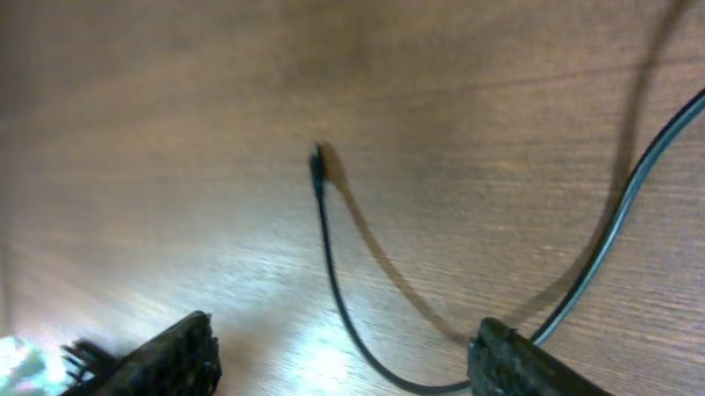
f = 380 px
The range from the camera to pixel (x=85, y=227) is 17.5in.
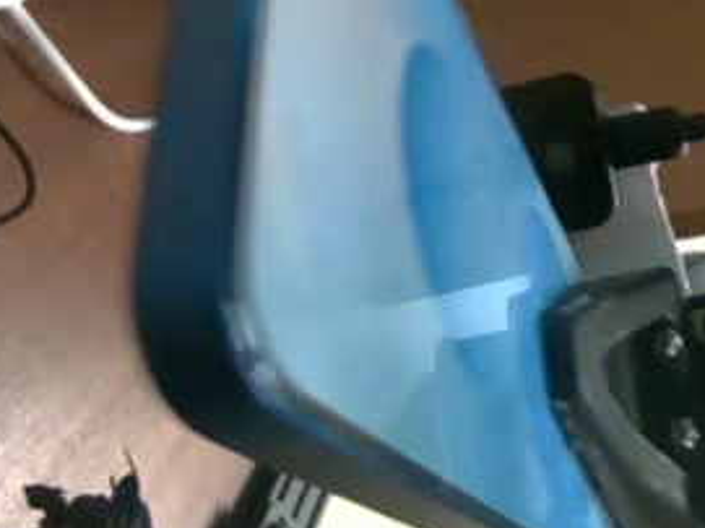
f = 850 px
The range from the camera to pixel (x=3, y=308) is 19.1in.
